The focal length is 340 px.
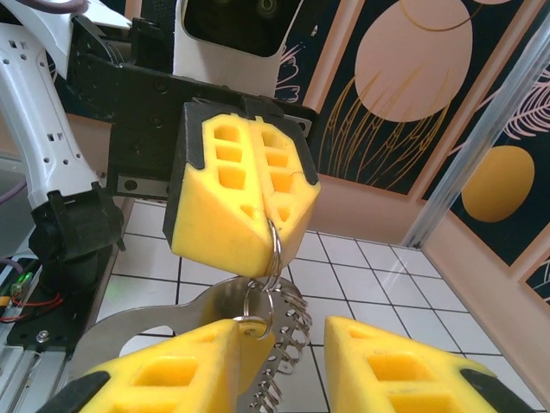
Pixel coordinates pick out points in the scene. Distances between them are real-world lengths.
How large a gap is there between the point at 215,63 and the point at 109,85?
0.12m

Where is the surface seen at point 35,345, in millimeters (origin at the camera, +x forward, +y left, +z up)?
(374, 267, -154)

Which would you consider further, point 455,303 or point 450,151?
point 450,151

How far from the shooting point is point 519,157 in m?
0.72

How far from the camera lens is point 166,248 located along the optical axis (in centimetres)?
58.3

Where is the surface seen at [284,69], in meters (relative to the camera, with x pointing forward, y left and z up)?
(0.660, -0.019, 0.263)

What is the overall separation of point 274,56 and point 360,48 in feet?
1.91

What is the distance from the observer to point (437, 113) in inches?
30.06

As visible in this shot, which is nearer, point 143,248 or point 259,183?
point 259,183

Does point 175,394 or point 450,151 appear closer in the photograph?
point 175,394

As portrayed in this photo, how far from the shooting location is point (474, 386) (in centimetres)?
5.7

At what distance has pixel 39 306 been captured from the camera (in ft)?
1.34

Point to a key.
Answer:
(158, 325)

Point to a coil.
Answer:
(288,371)

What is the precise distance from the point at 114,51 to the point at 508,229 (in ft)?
2.59

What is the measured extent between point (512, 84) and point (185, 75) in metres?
0.82

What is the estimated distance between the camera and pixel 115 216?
0.41 metres

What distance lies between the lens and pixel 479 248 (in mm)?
774

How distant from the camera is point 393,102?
0.73 metres

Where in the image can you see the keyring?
(277, 246)
